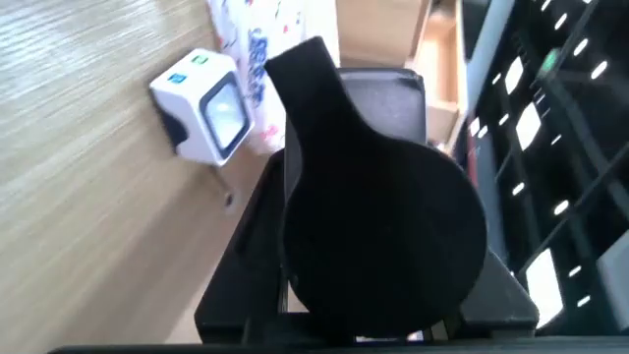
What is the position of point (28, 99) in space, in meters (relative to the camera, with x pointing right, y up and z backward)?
(-0.208, 0.054, -0.229)

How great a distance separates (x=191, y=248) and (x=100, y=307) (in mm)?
146

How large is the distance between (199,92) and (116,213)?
0.153m

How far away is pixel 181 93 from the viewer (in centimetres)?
33.6

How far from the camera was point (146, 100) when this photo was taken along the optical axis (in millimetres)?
330

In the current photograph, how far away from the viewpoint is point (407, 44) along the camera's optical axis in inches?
34.46

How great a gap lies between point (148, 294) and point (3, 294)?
17.4cm

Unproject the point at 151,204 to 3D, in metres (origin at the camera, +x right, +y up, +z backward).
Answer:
(-0.191, -0.034, -0.372)

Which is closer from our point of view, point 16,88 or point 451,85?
point 16,88

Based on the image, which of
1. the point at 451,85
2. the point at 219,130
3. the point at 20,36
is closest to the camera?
the point at 20,36

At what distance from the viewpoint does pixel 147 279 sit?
397mm

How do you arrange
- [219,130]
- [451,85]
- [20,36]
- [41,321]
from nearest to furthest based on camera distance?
[20,36]
[41,321]
[219,130]
[451,85]

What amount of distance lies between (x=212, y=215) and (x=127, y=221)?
175 mm

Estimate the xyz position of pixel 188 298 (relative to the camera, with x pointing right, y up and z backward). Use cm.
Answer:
(-19.8, -19.3, -49.6)

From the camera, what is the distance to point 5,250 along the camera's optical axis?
23.8 centimetres

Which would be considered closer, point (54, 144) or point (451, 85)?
point (54, 144)

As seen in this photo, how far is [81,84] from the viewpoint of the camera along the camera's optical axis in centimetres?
26.2

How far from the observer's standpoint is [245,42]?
1.413 ft

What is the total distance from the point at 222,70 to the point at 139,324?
1.099 feet

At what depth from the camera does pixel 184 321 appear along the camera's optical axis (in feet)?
1.610

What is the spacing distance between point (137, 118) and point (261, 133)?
0.216m

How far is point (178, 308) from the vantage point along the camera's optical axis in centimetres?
47.6
